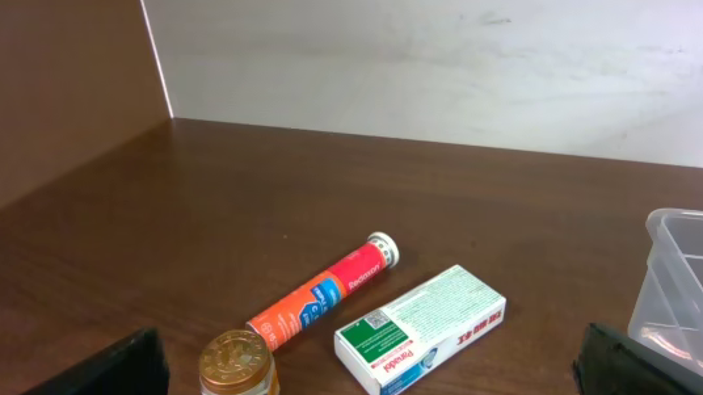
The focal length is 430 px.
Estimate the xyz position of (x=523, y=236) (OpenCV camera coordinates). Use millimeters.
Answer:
(172, 39, 415)

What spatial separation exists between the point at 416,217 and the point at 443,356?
191 mm

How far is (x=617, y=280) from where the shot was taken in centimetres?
35.3

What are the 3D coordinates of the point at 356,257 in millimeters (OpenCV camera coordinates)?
(4, 50, 352)

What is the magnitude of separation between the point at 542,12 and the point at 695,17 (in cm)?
16.5

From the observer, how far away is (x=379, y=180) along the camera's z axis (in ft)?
1.743

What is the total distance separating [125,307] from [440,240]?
0.283m

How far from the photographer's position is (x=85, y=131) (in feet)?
2.021

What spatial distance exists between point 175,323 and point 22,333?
0.116m

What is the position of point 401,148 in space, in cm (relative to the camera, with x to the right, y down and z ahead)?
(7.4, -7.0, 61.3)

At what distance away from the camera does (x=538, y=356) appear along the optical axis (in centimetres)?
29.2

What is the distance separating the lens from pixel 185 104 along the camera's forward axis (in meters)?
0.748

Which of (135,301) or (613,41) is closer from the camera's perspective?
(135,301)

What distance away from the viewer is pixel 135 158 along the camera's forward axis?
62.5 cm

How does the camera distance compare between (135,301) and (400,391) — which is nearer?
(400,391)

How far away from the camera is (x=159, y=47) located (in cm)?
70.9

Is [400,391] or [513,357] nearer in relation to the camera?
[400,391]

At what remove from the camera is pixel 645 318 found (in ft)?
0.700

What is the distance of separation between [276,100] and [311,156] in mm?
144

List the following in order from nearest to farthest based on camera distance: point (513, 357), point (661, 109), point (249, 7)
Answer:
point (513, 357) → point (661, 109) → point (249, 7)

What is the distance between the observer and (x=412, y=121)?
0.625 m

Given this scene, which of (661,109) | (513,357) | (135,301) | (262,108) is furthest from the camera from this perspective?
(262,108)

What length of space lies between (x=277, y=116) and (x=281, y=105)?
0.068ft
